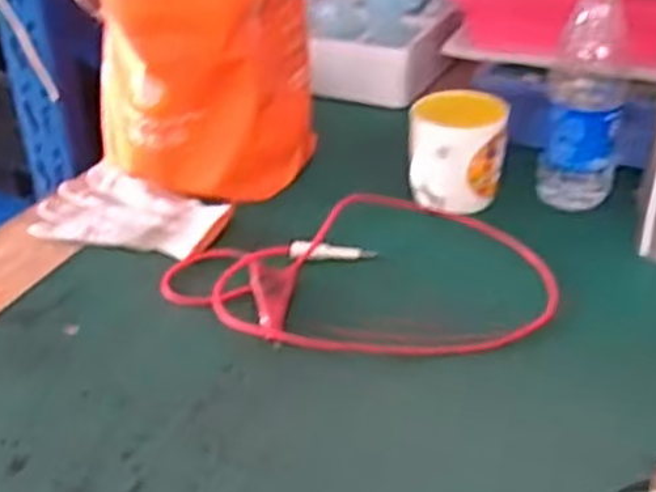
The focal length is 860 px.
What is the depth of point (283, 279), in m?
0.711
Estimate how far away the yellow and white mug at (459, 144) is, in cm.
78.4
